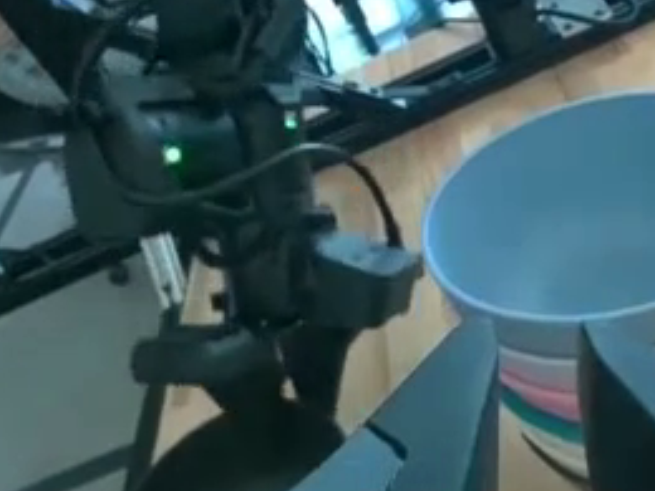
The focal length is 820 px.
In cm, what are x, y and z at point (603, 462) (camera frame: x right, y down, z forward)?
(3.2, 2.5, 9.2)

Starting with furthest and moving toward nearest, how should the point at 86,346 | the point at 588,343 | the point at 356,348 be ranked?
1. the point at 86,346
2. the point at 356,348
3. the point at 588,343

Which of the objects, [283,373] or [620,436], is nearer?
[620,436]

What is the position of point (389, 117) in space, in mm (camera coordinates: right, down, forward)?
(59, -119, 763)

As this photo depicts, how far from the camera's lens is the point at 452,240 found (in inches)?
13.62

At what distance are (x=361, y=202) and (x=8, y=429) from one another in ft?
6.409

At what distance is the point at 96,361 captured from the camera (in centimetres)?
243.5

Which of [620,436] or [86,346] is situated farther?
[86,346]

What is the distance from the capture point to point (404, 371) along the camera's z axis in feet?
1.799

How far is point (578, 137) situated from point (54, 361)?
2.371 meters

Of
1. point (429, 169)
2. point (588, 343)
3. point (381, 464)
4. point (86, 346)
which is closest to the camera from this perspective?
point (381, 464)

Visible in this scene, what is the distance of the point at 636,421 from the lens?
80mm

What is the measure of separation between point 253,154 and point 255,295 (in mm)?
72

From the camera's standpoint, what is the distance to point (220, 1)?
0.415m

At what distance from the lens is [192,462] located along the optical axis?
0.472 meters

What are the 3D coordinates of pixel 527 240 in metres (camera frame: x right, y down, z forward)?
(0.094, -0.002, 0.376)

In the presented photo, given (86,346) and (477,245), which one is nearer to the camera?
(477,245)

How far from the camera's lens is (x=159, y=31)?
430 millimetres

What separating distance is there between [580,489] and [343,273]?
168mm

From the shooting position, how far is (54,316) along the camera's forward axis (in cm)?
273.8

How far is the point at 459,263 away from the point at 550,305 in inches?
2.30

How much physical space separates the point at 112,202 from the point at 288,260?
0.290 ft

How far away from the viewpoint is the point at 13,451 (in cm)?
230.6
